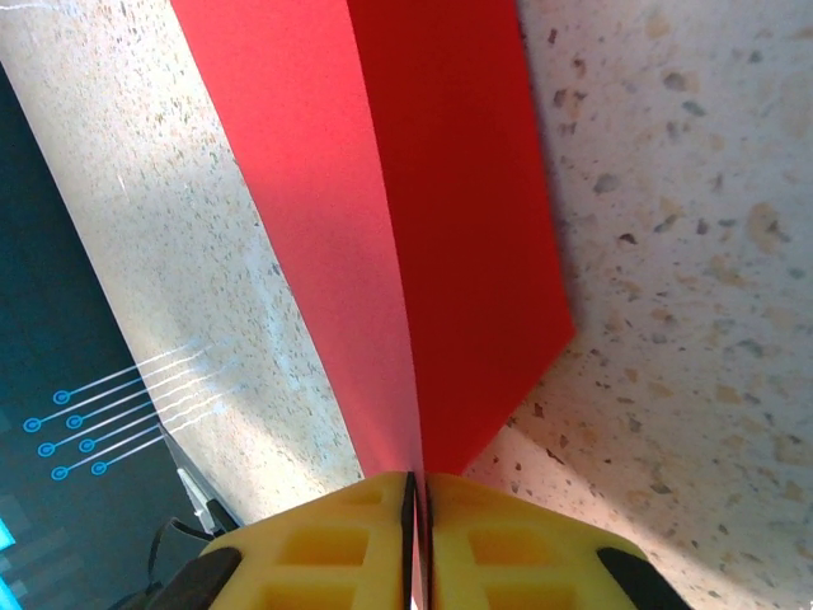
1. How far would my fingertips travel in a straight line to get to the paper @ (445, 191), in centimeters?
The straight-line distance between the gripper tips and the paper @ (445, 191) is 5.7 centimeters.
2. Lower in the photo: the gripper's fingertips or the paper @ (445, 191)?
In the photo, the gripper's fingertips appear lower than the paper @ (445, 191).
